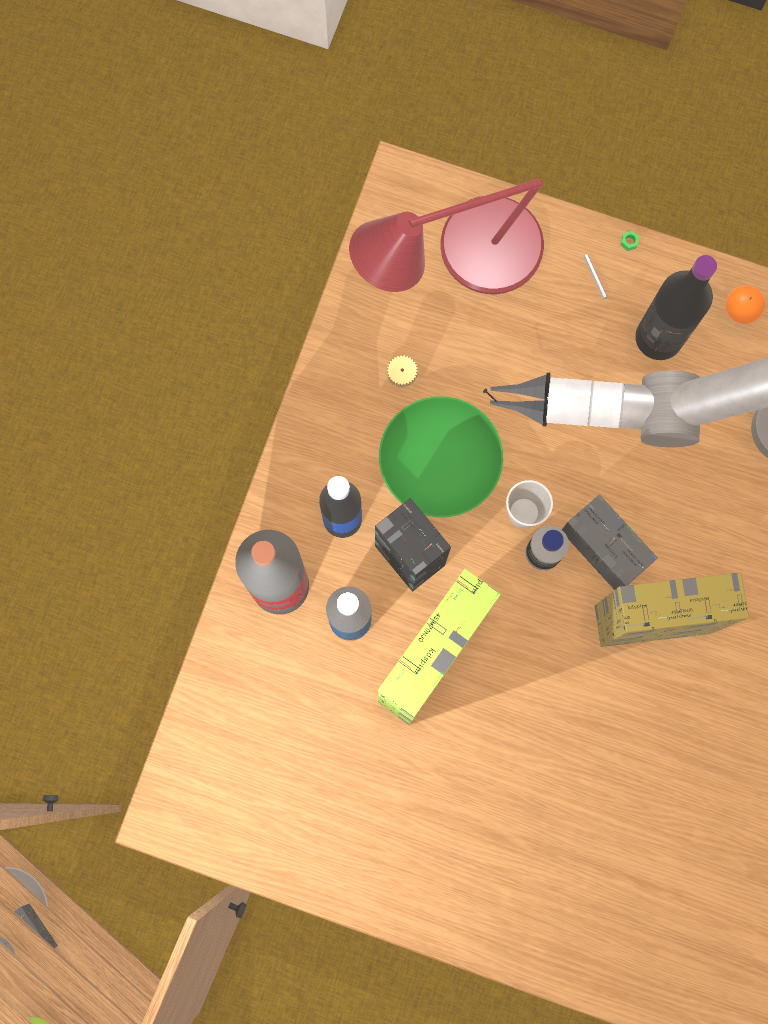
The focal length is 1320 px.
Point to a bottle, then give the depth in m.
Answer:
[547, 548], 1.907 m

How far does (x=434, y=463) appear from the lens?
2.042 meters

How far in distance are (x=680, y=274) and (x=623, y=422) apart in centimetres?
22.4

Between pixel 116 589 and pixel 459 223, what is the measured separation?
3.987 ft

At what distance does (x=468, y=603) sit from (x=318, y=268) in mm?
1506

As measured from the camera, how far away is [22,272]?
3013 millimetres

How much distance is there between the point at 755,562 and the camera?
6.625 ft

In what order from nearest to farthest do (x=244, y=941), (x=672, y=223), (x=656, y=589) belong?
(x=656, y=589) → (x=244, y=941) → (x=672, y=223)

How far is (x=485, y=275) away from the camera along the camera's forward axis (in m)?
2.087

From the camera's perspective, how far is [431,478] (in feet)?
6.684

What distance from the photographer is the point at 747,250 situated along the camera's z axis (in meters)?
3.033

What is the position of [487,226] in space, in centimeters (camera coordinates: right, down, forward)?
(16.4, -45.3, 210.3)

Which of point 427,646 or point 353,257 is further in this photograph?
point 353,257

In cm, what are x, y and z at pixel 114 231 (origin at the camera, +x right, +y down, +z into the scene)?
(-61.7, -64.2, 303.3)

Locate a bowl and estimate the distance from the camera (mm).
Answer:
(441, 456), 2044 mm

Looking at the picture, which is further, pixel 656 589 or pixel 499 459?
pixel 499 459

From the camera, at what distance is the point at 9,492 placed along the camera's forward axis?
291.4cm

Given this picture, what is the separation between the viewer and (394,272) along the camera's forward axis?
1915 millimetres

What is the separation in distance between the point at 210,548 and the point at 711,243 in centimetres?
133.4
